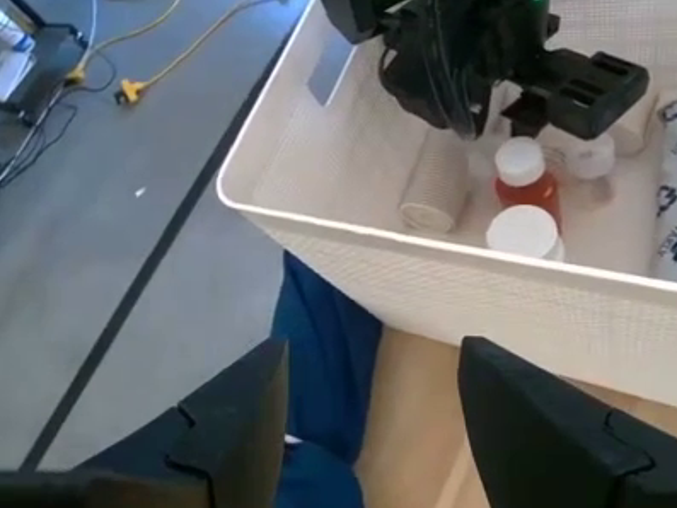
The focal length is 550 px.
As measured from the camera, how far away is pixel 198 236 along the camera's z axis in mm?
1853

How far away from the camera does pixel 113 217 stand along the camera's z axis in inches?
81.88

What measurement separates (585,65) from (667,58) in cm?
12.0

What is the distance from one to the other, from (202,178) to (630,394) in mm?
1790

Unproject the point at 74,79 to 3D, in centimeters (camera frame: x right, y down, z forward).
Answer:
(-129.7, -85.6, 266.9)

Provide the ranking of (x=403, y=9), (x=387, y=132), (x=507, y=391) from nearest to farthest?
(x=507, y=391) < (x=403, y=9) < (x=387, y=132)

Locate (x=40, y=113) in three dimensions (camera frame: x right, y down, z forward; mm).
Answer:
(-1465, -689, 2659)

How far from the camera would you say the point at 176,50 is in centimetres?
244.7

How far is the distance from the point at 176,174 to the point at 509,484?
6.843 ft

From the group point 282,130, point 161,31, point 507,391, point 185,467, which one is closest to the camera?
point 185,467

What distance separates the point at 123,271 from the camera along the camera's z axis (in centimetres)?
191.5

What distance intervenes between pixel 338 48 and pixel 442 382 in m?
0.259

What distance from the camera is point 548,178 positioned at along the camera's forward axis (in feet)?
1.308

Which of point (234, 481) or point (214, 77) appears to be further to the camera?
point (214, 77)

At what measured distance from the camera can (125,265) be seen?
75.82 inches

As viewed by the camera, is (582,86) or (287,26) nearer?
(582,86)

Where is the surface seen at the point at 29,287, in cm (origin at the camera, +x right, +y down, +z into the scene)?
(-119.6, 12.9, 208.0)

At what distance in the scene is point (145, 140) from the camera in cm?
222.9

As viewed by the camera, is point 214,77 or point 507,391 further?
point 214,77

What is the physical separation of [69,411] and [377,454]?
1607 mm

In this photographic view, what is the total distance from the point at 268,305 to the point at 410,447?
3.989 feet

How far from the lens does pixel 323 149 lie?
38.1 centimetres

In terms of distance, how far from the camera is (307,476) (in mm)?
375
